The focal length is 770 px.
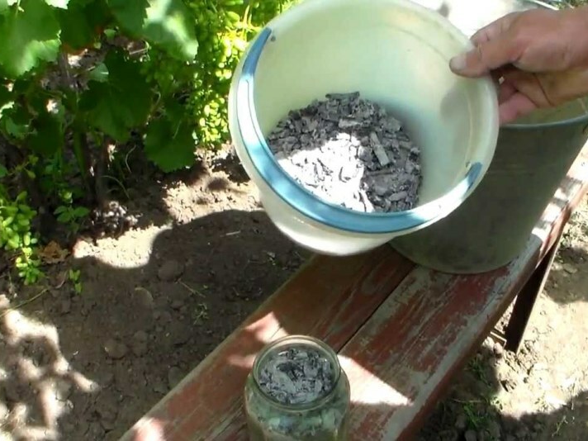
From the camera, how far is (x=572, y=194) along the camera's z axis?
2040 mm

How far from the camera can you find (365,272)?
1777mm

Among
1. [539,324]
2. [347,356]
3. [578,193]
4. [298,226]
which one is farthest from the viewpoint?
[539,324]

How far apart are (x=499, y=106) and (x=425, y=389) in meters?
0.59

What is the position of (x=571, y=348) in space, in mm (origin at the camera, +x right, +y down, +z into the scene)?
(881, 405, 2477)

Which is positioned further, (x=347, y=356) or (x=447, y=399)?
(x=447, y=399)

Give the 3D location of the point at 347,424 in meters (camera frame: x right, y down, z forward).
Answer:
(0.10, 0.39, 1.46)

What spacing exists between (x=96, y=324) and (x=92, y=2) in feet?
3.07

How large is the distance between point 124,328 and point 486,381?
1.11 metres

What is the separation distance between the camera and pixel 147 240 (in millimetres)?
2418

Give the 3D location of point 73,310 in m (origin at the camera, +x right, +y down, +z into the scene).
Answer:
(-0.65, 0.26, 2.22)

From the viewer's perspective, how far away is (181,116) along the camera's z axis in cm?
214

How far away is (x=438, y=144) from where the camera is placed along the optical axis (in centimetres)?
153

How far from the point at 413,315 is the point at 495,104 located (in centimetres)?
55

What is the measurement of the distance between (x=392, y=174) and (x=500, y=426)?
1102 mm

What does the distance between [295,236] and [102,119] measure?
0.78m

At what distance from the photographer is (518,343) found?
243 cm

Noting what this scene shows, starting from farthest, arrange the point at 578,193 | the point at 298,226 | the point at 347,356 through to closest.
the point at 578,193 > the point at 347,356 > the point at 298,226

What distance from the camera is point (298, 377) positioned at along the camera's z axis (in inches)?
53.8

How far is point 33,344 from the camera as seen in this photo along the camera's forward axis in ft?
7.08

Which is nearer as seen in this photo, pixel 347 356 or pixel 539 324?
pixel 347 356

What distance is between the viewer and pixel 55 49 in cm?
149

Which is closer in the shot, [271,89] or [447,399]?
[271,89]
